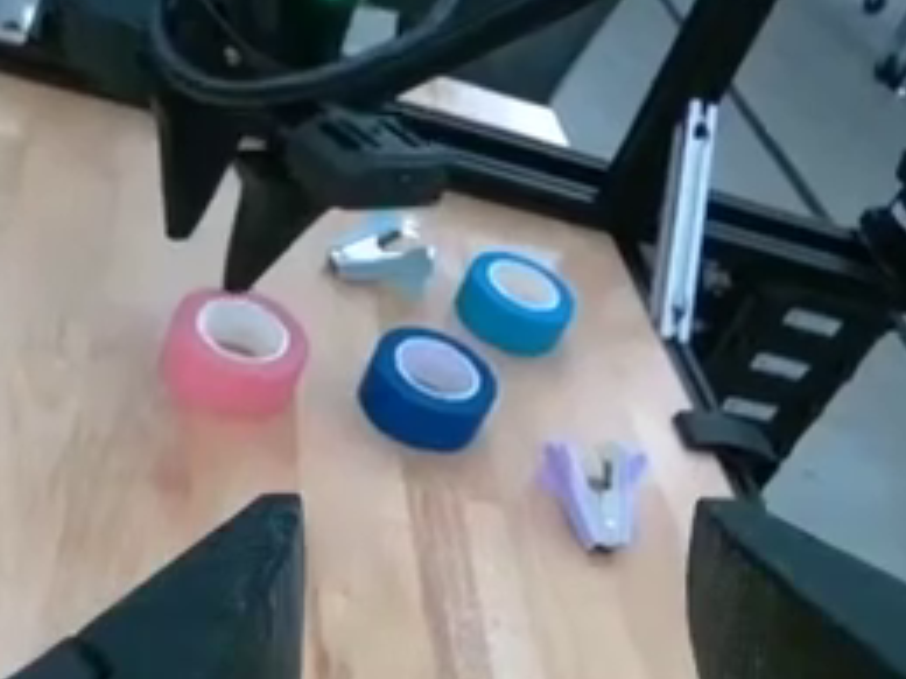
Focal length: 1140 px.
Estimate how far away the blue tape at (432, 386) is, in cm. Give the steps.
True span ~ 5.5 cm
Edge pixels: (372, 363), (481, 418)
Apparent span = sqrt((481 - 372)**2 + (418 - 363)**2) = 122 px
Depth = focal length * true span / apparent span = 1140 * 5.5 / 122 = 51.4 cm
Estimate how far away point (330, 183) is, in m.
0.385
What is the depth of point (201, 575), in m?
0.087
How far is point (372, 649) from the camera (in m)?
0.417
